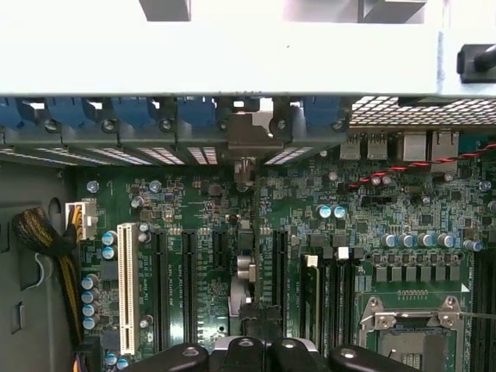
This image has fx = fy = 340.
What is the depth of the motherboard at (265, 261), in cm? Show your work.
True size: about 27.9 cm
Edges: (80, 255), (477, 269)
Size in pixels = sqrt((477 - 80)^2 + (269 - 255)^2) = 397 px
Distance from the camera = focal length * true size / size in pixels = 340 * 27.9 / 397 = 23.9 cm
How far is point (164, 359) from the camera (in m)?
0.10
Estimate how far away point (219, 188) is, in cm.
22.9
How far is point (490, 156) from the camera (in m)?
0.23
